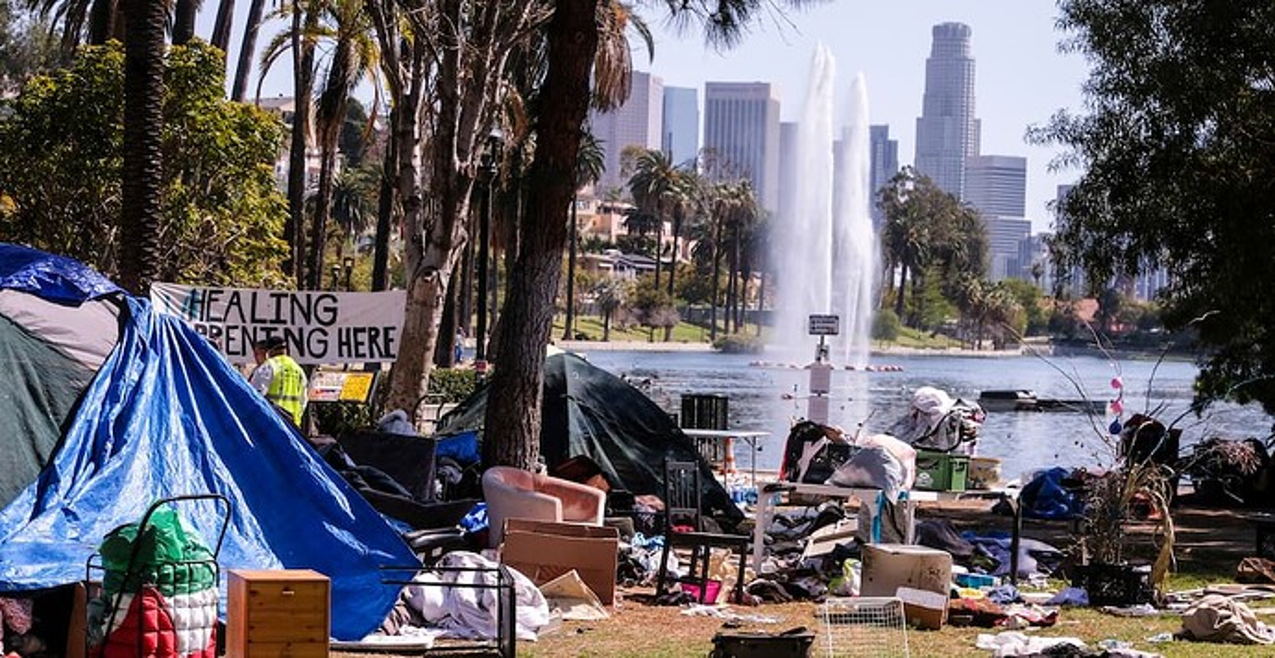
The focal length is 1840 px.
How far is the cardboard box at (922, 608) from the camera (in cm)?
1167.2
